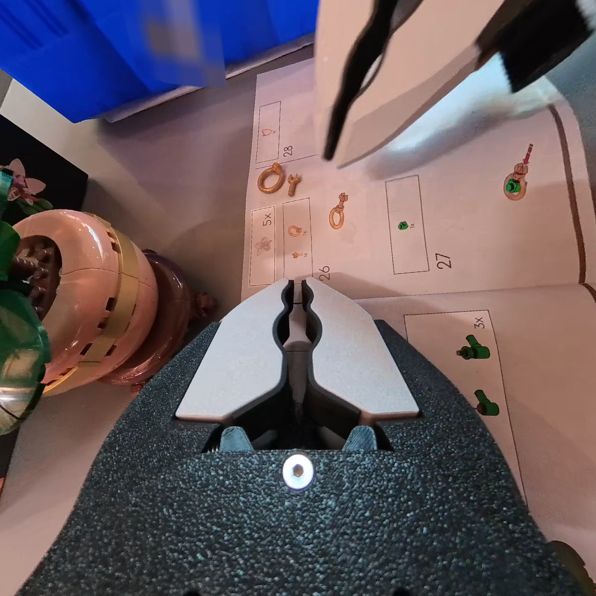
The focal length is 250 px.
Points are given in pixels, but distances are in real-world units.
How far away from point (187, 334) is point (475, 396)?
0.159 metres

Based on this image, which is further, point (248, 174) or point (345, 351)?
point (248, 174)

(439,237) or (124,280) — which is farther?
(439,237)

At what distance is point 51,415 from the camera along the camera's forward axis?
0.170 m

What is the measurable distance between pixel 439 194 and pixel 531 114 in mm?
67

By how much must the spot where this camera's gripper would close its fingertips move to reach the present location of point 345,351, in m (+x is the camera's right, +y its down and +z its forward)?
(0.016, 0.026, -0.062)

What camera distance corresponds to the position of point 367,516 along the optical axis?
1.72 inches

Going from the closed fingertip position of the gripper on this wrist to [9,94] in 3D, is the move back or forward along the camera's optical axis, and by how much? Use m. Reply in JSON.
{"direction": "forward", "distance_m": 0.167}

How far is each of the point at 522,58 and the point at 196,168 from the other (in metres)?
0.193

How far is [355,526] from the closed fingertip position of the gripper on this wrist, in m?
0.113

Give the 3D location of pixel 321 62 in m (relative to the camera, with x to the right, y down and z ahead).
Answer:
(0.009, -0.089, 0.094)

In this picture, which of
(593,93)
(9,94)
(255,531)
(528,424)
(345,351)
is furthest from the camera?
(9,94)

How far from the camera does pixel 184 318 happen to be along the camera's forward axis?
13.8 centimetres

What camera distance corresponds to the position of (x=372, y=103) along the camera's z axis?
0.299 ft

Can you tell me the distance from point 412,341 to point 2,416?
0.487ft

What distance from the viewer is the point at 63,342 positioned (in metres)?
0.090

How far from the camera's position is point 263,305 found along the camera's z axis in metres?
0.104

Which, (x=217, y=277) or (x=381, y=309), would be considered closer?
(x=381, y=309)

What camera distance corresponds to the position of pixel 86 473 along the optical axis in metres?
0.153

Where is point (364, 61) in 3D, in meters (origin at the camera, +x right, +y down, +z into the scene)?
(0.025, -0.089, 0.094)

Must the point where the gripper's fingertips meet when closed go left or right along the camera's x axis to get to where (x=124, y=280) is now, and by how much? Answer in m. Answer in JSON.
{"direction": "left", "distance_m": 0.071}

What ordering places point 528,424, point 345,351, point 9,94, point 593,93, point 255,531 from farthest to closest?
point 9,94 > point 593,93 > point 528,424 > point 345,351 > point 255,531

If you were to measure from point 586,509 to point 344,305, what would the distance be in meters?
0.118

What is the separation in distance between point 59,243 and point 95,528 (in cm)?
10.3

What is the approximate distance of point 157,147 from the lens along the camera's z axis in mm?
215

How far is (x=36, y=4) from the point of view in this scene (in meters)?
0.159

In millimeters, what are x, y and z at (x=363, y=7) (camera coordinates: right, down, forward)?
(21, -95, 82)
